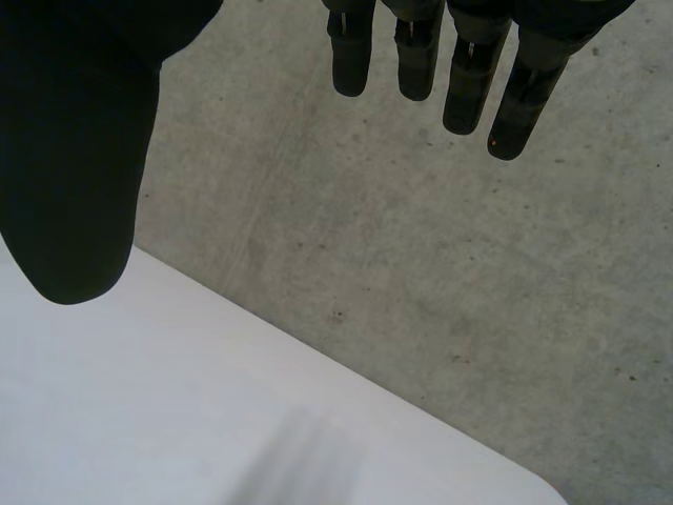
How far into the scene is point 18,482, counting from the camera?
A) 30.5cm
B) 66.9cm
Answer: A) 30.5cm
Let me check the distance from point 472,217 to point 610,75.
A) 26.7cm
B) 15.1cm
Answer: A) 26.7cm
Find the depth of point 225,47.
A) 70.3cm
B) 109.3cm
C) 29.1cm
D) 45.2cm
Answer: A) 70.3cm
